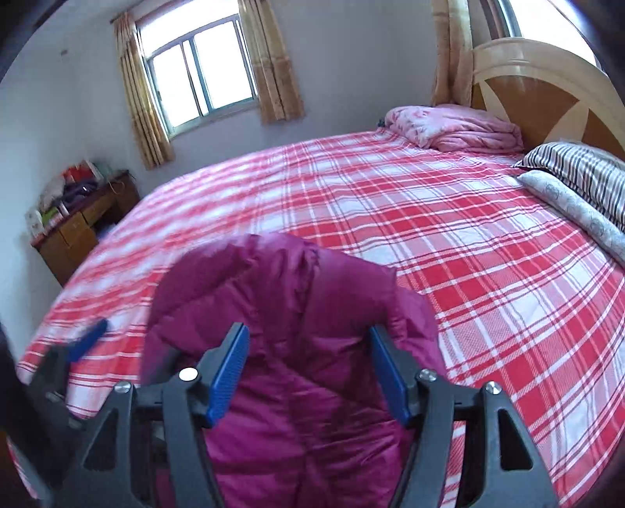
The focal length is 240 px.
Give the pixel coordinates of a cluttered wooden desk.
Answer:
(78,227)

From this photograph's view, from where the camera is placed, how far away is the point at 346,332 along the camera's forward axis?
0.397ft

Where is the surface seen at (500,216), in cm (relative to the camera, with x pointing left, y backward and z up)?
(-36.1, -32.2, 9.1)

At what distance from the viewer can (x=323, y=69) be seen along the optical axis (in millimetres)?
1422

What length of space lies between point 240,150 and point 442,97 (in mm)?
1651

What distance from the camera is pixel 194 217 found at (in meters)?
0.622

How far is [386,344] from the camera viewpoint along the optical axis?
3.86 inches

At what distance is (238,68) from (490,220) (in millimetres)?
2201

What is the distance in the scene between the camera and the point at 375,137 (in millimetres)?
955

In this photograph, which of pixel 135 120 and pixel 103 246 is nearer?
pixel 103 246

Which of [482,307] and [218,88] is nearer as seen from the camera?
[482,307]

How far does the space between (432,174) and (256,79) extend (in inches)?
66.73

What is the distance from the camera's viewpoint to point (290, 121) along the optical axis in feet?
5.663

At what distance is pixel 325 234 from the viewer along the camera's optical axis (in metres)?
0.392

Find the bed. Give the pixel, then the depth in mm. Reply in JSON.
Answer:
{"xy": [488, 254], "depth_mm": 266}

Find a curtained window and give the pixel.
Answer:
[199,67]

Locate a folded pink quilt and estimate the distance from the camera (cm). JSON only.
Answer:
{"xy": [457, 129], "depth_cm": 57.4}

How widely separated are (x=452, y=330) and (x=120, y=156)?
9.382 feet

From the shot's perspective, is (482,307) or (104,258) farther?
(104,258)

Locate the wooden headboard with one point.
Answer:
[547,90]

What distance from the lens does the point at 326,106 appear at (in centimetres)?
162.3

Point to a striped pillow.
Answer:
[586,172]

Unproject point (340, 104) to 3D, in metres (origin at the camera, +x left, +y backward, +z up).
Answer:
(-0.290, -1.603, 1.312)
